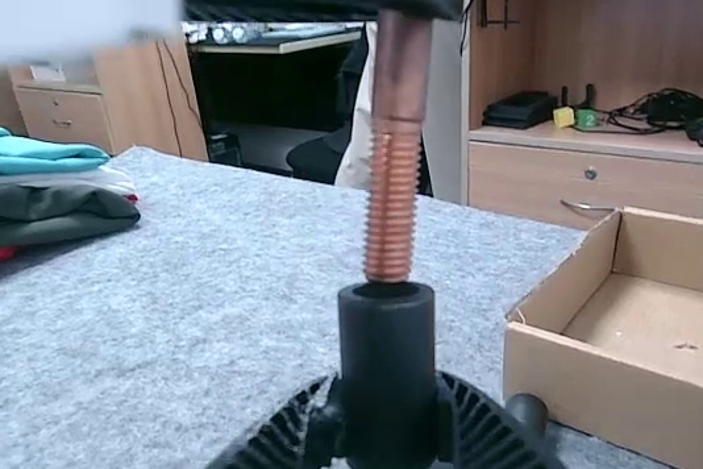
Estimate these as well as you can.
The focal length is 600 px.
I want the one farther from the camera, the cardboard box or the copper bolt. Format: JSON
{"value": "cardboard box"}
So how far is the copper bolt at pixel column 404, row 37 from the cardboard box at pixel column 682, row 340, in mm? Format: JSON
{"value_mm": 241}
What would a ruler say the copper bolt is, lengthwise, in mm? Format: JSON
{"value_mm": 48}
